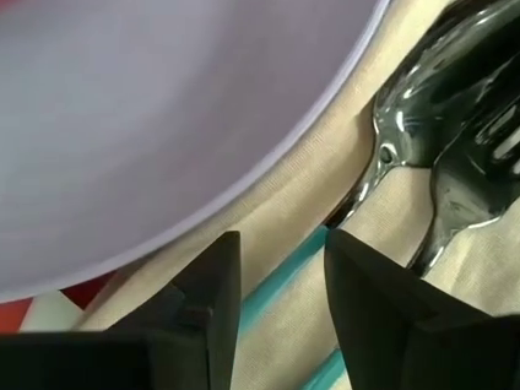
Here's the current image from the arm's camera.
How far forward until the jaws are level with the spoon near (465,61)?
1.6 centimeters

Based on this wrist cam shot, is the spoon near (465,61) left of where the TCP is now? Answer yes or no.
no

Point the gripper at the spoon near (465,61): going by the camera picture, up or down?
up

